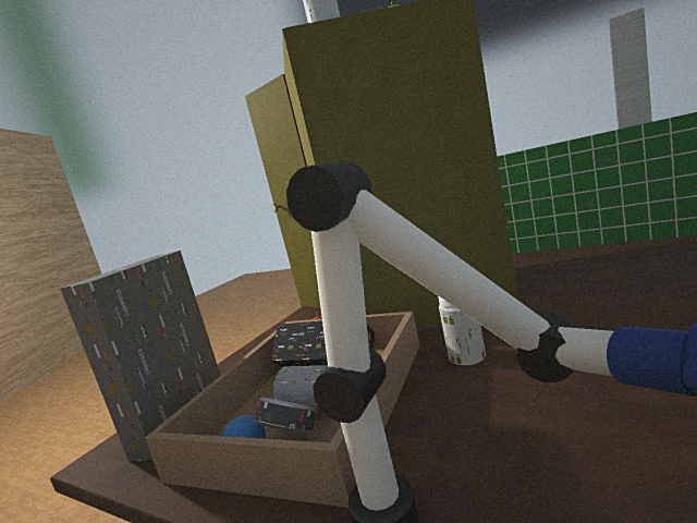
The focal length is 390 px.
What depth does the camera see point (388, 190) at (cm)? Reply in plain English. The depth at point (388, 190) is 81.0 centimetres.
camera to the can at (285, 415) distance pls
Give it in cm. Reply in plain English. The can at (285, 415) appears at a camera distance of 52.5 centimetres.
Tell me the distance between the camera and the box at (143, 343). Give it in cm. Reply in plain English. The box at (143, 343) lies at roughly 63.9 centimetres from the camera.
So how far away from us is the jar at (461, 336) in this picture (cm)? Reply in plain English. In this image, the depth of the jar at (461, 336) is roughly 66.6 centimetres.
What depth does the camera see point (346, 256) at (cm)? Reply in plain English. Measured from the camera, point (346, 256) is 33.4 centimetres away.
